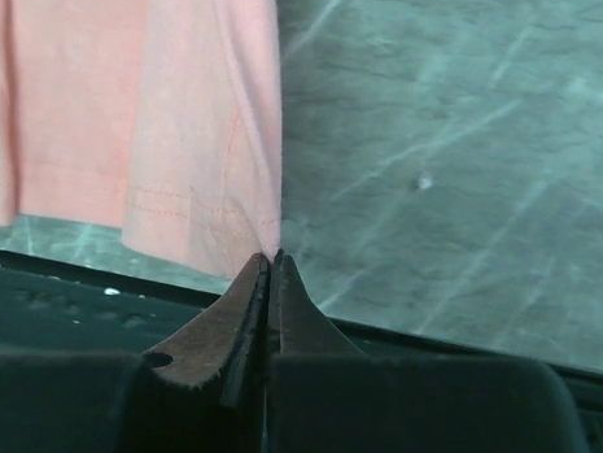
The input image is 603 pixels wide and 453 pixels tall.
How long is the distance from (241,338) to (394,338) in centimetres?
17.6

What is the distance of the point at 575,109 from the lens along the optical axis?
22.8cm

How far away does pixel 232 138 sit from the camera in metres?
0.20

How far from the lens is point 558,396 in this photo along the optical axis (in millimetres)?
34

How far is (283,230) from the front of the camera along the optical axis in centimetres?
23.2

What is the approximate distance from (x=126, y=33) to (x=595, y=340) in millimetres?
266

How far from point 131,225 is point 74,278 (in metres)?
0.04

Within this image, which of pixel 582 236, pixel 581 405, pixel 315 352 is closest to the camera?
pixel 315 352

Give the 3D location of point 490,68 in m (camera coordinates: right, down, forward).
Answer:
(0.082, -0.069, 0.220)

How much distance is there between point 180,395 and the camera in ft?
0.14

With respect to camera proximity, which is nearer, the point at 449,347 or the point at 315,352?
the point at 315,352

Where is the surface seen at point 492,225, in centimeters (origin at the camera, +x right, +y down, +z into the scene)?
(8.9, -0.1, 24.0)

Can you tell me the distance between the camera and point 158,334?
9.33 inches

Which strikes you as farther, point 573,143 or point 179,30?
point 573,143

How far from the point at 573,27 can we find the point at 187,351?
8.68 inches

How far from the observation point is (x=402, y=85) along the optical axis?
0.717 ft

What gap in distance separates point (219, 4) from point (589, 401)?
0.867ft

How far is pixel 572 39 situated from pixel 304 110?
4.78 inches

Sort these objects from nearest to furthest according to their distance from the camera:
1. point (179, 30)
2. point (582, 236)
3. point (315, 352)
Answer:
1. point (315, 352)
2. point (179, 30)
3. point (582, 236)

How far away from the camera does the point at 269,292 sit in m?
0.12

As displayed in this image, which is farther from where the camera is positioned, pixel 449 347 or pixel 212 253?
pixel 449 347

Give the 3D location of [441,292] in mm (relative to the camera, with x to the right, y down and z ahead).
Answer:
(67, 32, 247)

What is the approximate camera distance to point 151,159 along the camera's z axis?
0.21 metres
